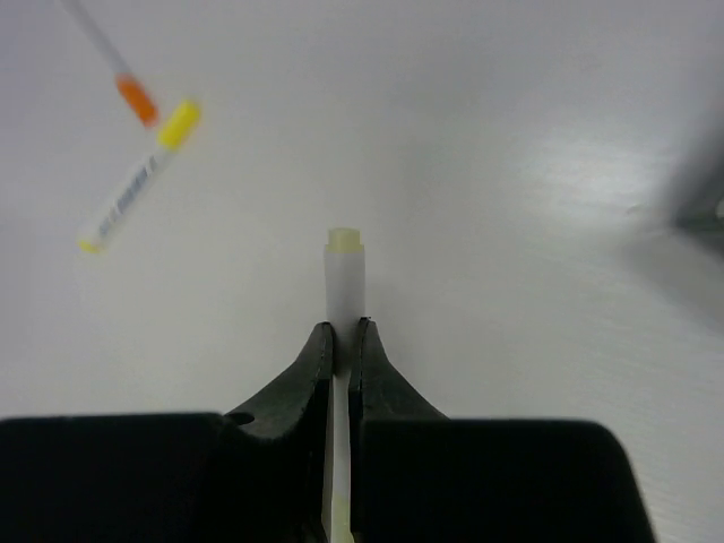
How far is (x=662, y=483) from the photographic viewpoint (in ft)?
0.654

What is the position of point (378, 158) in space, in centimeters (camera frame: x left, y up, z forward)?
(-0.7, 6.1, 23.5)

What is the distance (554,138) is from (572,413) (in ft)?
0.427

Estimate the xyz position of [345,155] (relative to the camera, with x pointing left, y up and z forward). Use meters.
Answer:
(0.010, 0.064, 0.240)

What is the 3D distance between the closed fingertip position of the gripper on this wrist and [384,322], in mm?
88

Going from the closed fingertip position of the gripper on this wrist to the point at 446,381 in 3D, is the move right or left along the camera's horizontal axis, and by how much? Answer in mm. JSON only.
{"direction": "right", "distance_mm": 47}

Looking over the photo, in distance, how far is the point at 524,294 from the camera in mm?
215

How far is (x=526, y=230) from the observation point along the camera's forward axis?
21.4 cm

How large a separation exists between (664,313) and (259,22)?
259mm

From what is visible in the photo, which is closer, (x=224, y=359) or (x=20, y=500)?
(x=20, y=500)

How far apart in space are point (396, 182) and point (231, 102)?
11.1cm

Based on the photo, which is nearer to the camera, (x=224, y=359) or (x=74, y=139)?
(x=224, y=359)

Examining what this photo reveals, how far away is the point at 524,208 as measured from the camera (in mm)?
214

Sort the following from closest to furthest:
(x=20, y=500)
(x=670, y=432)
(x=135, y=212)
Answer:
(x=20, y=500), (x=670, y=432), (x=135, y=212)

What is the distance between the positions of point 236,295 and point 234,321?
0.050ft

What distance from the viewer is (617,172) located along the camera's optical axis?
0.203 meters

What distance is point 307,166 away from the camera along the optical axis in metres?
0.246

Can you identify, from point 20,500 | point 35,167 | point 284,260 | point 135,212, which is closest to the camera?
point 20,500

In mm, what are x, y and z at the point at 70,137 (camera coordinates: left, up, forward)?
(196, 92, 295)

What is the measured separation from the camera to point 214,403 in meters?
0.266

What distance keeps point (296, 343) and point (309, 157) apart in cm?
10.3

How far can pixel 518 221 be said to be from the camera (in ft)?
0.707

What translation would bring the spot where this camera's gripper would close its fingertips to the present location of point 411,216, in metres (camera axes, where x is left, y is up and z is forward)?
(-0.029, 0.049, 0.081)

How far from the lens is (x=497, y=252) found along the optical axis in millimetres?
218

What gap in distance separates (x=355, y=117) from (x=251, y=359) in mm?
147

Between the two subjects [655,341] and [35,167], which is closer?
[655,341]

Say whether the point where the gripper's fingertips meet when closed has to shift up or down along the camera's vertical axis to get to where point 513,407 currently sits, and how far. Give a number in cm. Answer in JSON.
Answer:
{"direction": "down", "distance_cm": 4.6}
